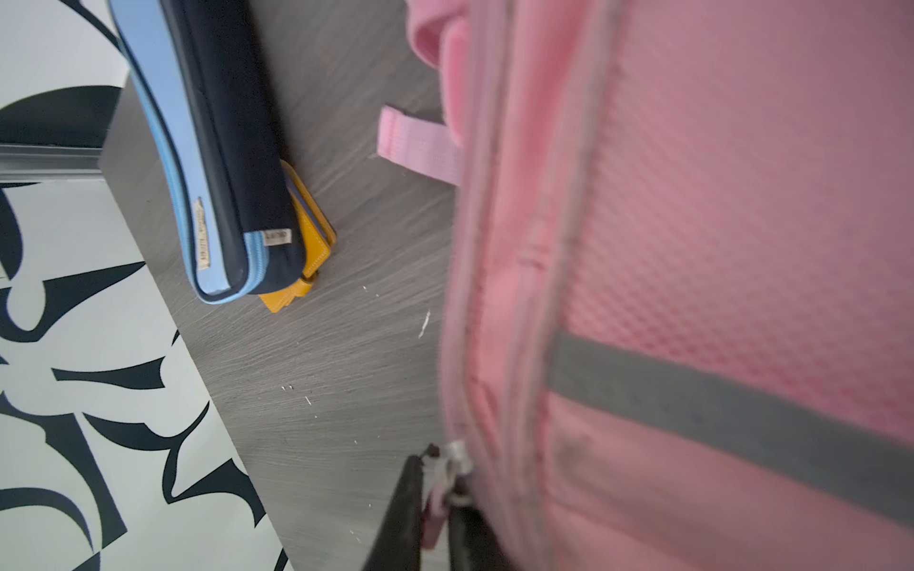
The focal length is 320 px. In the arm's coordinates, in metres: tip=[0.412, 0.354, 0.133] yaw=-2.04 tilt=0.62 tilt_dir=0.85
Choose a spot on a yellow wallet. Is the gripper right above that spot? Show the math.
Yellow wallet: at (319, 234)
Spot straight below the gripper: (544, 330)
Gap right in the picture ~ -0.160 m
Gap up in the picture ~ 0.038 m
Picture right, in the arm's axes = (cos(yaw), sin(yaw)) = (cos(-2.04), sin(-2.04)) = (-0.452, -0.892)
Picture up, in the arm's axes = (-sin(yaw), cos(yaw)) = (0.892, -0.452)
Move = gap right * picture right + gap up * picture up = -0.160 * (-0.452, -0.892) + 0.038 * (0.892, -0.452) = (0.106, 0.126) m
New position = tip + move = (0.412, 0.354) + (0.106, 0.126) = (0.518, 0.480) m
Length of the move = sqrt(0.106**2 + 0.126**2) = 0.165 m
Lined up (within 0.02 m)? 0.165 >= 0.02, so no
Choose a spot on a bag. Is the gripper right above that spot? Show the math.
Bag: at (185, 40)
Spot straight below the gripper: (544, 330)
Gap right in the picture ~ -0.205 m
Gap up in the picture ~ 0.147 m
Picture right, in the arm's axes = (cos(yaw), sin(yaw)) = (cos(-2.04), sin(-2.04)) = (-0.452, -0.892)
Picture up, in the arm's axes = (-sin(yaw), cos(yaw)) = (0.892, -0.452)
Move = gap right * picture right + gap up * picture up = -0.205 * (-0.452, -0.892) + 0.147 * (0.892, -0.452) = (0.224, 0.116) m
New position = tip + move = (0.412, 0.354) + (0.224, 0.116) = (0.636, 0.470) m
Length of the move = sqrt(0.224**2 + 0.116**2) = 0.252 m
Lined up (within 0.02 m)? 0.252 >= 0.02, so no
